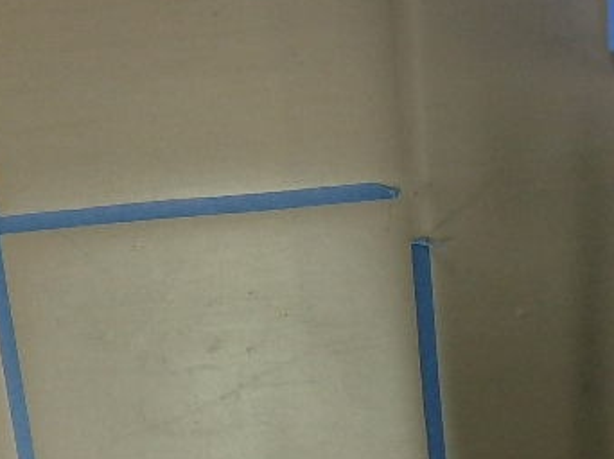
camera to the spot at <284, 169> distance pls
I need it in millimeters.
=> 466
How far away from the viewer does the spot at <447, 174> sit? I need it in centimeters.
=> 45.5
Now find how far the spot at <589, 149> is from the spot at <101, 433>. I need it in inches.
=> 12.7
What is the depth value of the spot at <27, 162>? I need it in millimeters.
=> 484
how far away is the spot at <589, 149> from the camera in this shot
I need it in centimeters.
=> 44.5
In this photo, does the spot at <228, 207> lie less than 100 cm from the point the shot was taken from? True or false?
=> true
